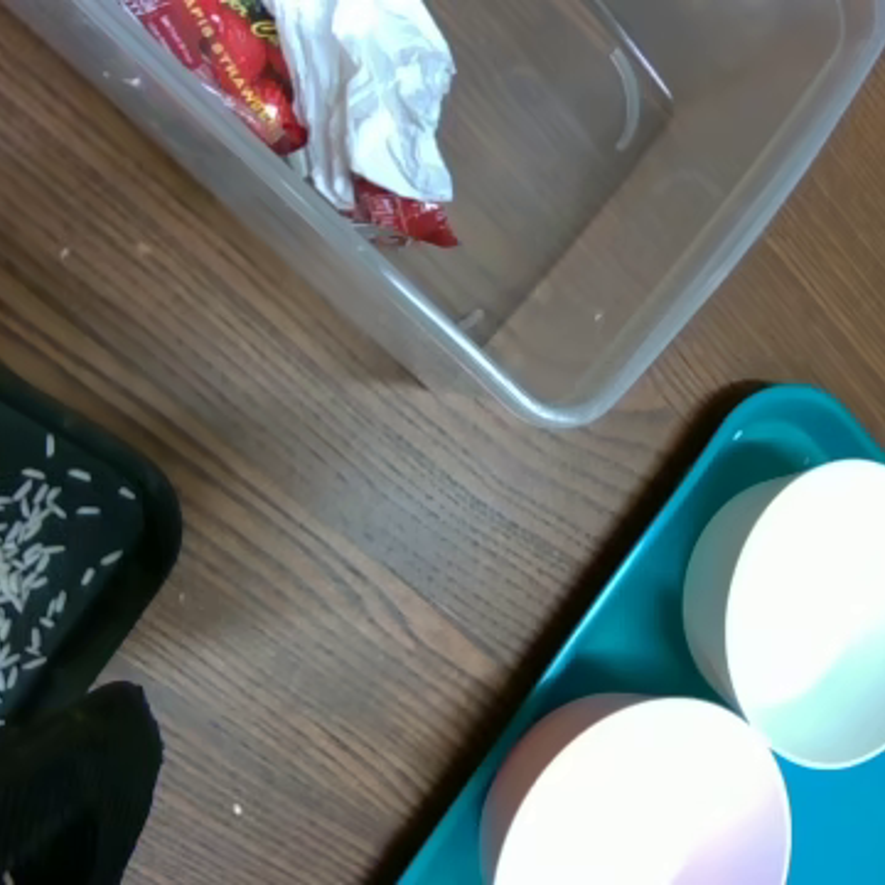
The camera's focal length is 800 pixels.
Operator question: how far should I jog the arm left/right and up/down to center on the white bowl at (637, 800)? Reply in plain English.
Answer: Shift 37 mm to the right and 178 mm down.
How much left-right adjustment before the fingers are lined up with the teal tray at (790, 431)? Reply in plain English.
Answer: Around 110 mm to the right.
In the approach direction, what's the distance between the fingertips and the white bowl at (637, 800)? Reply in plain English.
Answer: Approximately 138 mm.
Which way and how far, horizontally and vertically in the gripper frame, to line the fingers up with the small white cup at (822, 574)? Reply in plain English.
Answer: To line the gripper up with the small white cup at (822, 574) in its own frame, it should move 122 mm to the right and 129 mm down.
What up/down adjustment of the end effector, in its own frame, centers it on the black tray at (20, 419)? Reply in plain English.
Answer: The TCP, moving up or down in the gripper frame to center on the black tray at (20, 419), needs to go 21 mm down.
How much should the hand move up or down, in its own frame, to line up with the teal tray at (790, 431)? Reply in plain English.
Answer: In gripper coordinates, the vertical correction needed to align with the teal tray at (790, 431) is 77 mm down.
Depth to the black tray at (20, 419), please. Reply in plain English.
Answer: It's about 228 mm away.
